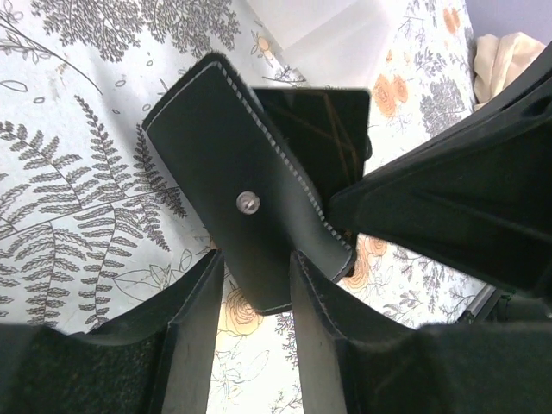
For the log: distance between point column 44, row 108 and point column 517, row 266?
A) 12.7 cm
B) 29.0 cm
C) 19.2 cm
C) 19.2 cm
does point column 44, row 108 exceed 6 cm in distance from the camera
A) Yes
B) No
A) Yes
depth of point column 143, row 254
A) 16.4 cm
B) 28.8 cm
A) 16.4 cm
